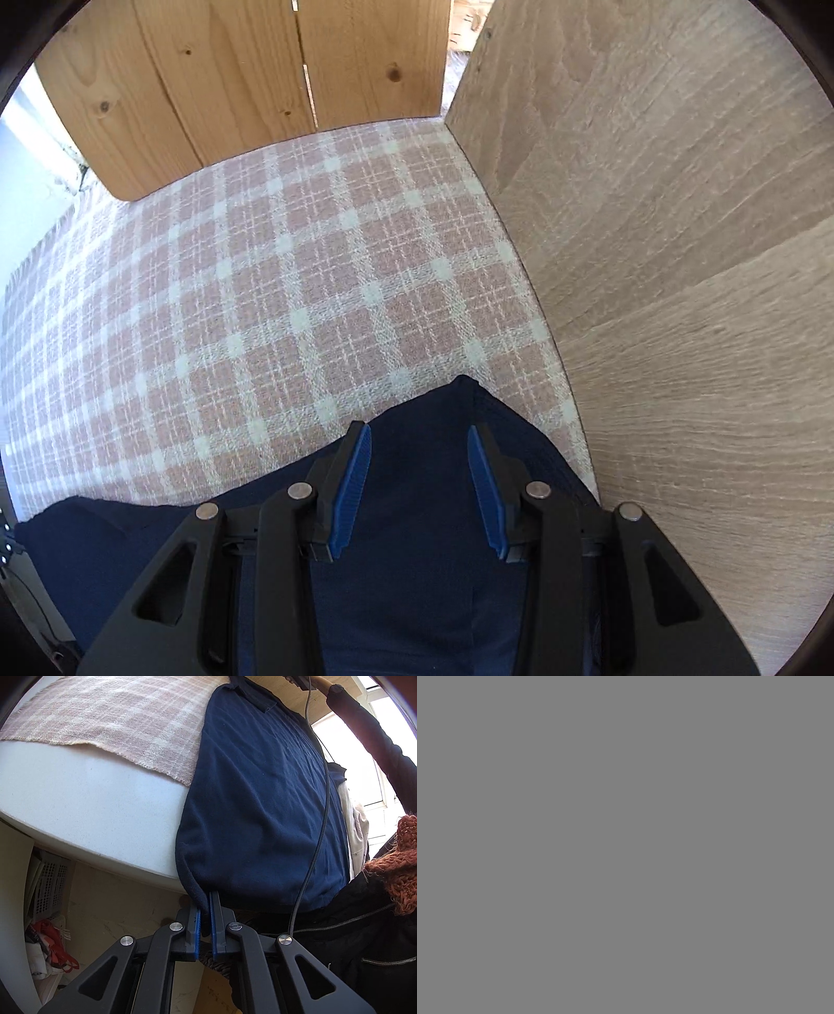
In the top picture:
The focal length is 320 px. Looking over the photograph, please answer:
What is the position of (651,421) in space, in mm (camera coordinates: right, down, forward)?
(111, 36, 120)

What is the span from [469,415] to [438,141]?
0.191 meters

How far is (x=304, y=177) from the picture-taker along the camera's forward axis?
0.187 metres

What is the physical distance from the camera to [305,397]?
164 mm

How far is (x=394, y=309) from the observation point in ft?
0.574

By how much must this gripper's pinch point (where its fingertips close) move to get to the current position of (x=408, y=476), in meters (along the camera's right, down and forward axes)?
(-0.006, 0.031, 0.029)

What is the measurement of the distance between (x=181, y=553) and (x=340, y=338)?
134mm

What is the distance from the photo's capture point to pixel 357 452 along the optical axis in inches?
3.71

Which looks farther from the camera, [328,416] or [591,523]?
[328,416]

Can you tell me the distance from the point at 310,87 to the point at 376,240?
13.1 centimetres

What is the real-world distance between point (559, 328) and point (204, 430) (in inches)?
8.55

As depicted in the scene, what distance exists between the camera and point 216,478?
153 mm

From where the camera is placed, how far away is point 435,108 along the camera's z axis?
0.658ft

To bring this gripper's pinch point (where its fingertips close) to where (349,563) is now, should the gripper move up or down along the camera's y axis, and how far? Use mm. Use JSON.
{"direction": "down", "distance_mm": 85}

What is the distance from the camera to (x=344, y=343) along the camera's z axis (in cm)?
17.0

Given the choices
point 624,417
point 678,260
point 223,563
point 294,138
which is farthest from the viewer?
point 294,138

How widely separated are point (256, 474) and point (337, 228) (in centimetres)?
15.3

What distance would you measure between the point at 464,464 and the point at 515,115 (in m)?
0.198

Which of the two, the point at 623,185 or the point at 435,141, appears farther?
the point at 435,141

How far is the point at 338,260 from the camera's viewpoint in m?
0.178

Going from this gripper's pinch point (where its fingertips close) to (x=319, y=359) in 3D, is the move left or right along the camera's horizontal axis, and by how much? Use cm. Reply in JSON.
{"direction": "left", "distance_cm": 5.4}

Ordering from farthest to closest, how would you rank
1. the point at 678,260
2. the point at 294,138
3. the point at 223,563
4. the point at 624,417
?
the point at 294,138 > the point at 624,417 > the point at 678,260 > the point at 223,563

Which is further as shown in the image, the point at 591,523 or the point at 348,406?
the point at 348,406

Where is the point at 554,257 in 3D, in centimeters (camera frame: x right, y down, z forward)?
(7.5, -4.9, 16.0)

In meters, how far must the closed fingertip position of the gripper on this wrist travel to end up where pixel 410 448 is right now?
0.035

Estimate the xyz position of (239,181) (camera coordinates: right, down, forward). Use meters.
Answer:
(-0.129, -0.120, 0.184)

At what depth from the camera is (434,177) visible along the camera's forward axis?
0.193 meters
